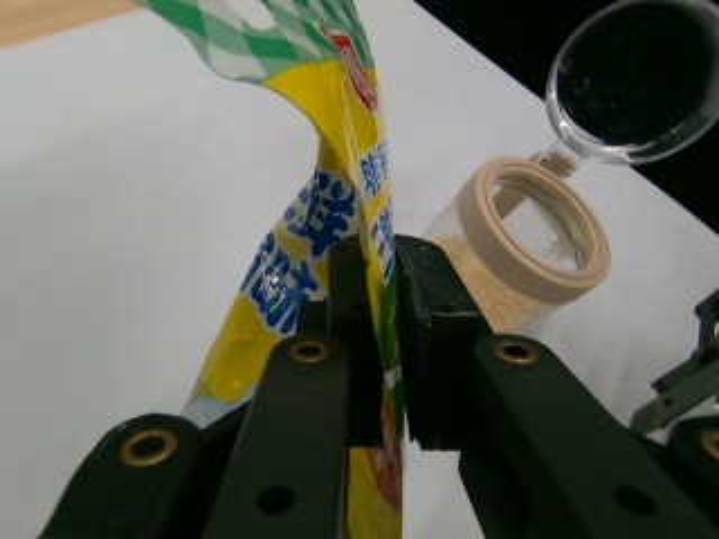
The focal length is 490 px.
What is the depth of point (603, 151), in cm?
25.2
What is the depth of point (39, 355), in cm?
20.9
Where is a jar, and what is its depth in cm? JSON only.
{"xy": [499, 257], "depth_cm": 22.0}
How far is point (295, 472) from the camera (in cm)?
5.2
